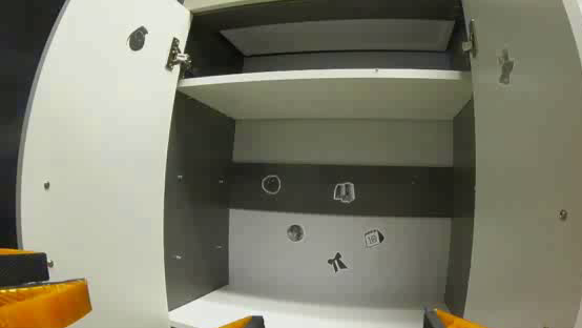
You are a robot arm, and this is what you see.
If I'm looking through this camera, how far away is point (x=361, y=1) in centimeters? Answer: 51.7
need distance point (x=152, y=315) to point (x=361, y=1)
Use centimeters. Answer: 69.1
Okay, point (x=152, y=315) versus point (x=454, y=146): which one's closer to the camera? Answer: point (x=152, y=315)
